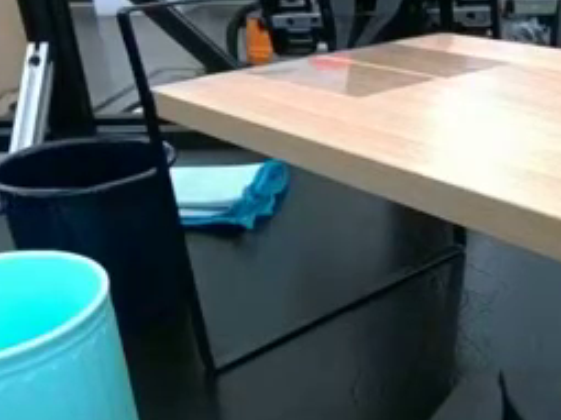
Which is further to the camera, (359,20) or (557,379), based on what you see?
(359,20)

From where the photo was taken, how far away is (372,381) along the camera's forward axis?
355mm

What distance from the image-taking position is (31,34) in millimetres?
740

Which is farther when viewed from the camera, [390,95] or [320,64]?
[320,64]

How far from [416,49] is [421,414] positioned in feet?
0.635

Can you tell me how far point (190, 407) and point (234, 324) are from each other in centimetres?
7.8

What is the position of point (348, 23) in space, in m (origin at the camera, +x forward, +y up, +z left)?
(0.500, 0.127, -0.049)

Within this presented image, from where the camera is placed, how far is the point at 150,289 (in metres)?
0.426

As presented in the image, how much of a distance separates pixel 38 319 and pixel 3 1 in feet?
12.067

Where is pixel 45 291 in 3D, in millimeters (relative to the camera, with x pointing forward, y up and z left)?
(315, -34, 94)

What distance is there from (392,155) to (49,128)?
57.9 cm

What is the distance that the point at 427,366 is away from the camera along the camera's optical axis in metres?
0.361

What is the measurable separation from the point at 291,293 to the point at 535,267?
6.29 inches

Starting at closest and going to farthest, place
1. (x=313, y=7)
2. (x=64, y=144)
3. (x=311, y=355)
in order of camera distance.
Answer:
1. (x=311, y=355)
2. (x=64, y=144)
3. (x=313, y=7)

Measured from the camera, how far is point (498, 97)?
28.6 cm

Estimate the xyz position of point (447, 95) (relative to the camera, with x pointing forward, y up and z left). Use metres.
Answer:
(0.295, 0.048, -0.070)

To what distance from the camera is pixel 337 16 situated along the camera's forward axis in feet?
1.687

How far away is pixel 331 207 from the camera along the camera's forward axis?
579mm

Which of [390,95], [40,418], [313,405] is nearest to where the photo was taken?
[40,418]

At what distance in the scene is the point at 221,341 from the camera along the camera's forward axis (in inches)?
16.14

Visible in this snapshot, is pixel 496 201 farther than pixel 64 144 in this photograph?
No

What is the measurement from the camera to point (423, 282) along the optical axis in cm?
44.6

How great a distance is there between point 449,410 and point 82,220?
0.334 meters
